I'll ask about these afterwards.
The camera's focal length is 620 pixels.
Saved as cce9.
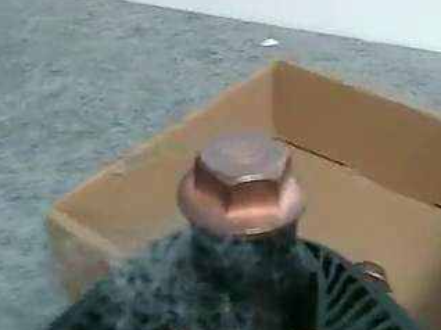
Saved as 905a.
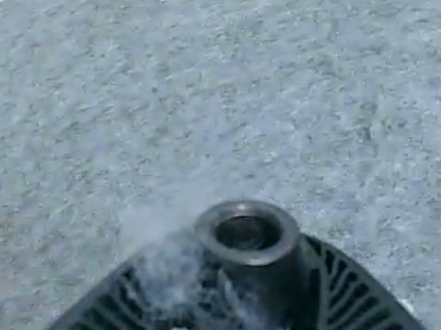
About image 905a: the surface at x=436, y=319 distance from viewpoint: 205 mm.
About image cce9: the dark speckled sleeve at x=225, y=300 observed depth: 104 mm.
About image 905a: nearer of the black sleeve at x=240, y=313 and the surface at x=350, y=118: The black sleeve at x=240, y=313.
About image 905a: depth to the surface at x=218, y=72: 319 mm.
